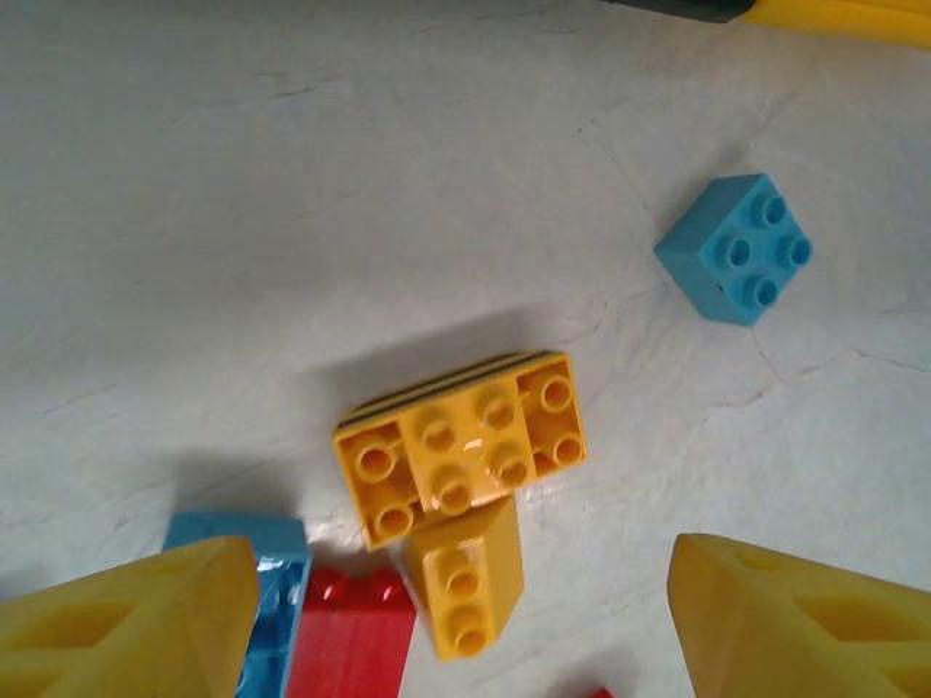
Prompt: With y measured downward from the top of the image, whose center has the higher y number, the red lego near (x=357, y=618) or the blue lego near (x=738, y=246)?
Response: the red lego

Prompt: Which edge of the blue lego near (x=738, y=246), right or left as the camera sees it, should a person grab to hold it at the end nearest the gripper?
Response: left

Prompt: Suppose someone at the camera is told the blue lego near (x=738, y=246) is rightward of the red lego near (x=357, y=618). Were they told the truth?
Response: yes

